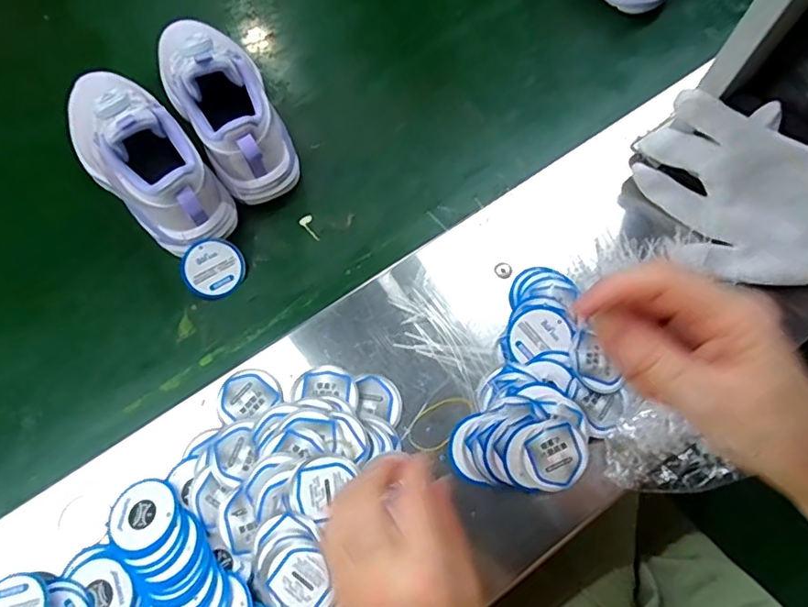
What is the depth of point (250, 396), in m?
0.417
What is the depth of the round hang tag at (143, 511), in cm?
38.5
